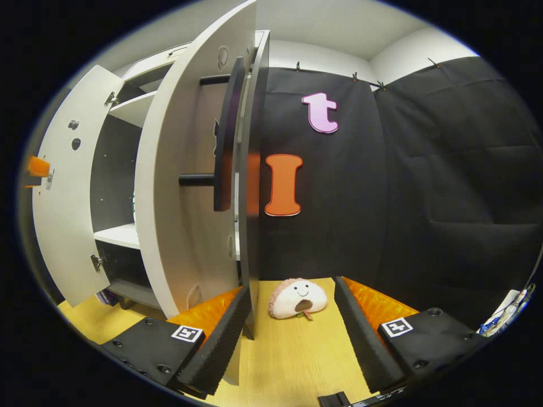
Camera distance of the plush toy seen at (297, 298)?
Estimated at 20.1 inches.
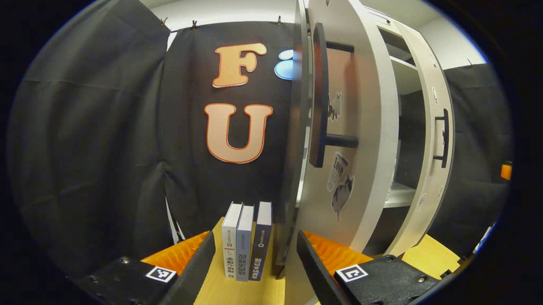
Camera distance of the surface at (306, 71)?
Estimated at 12.1 inches.
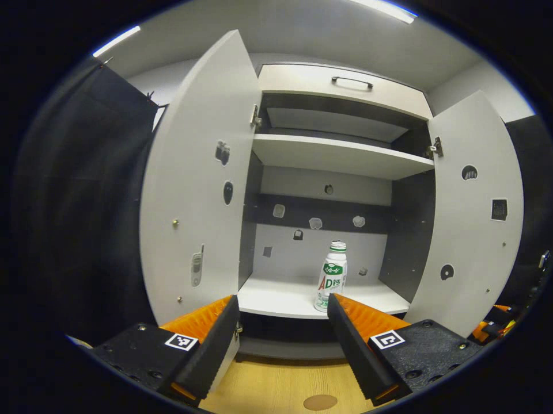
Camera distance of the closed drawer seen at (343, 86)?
Estimated at 14.9 inches.
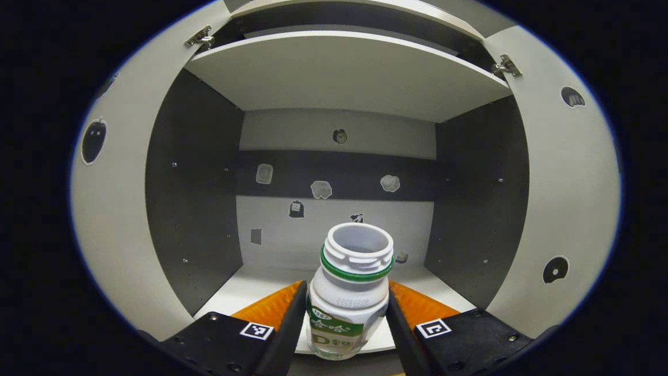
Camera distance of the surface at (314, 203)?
Estimated at 16.1 inches.
